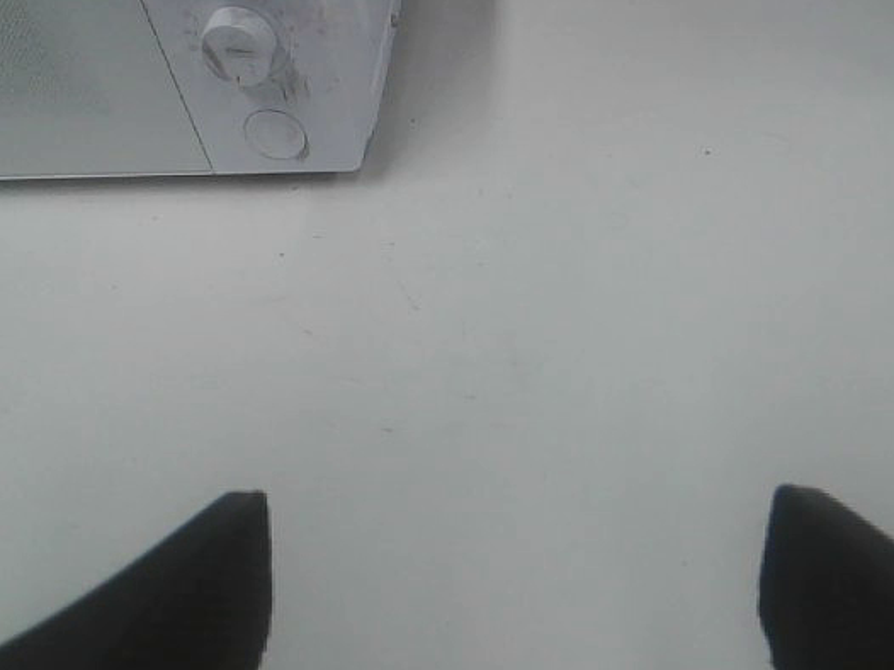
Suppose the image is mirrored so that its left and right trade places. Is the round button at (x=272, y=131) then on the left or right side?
right

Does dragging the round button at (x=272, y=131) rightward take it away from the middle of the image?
no

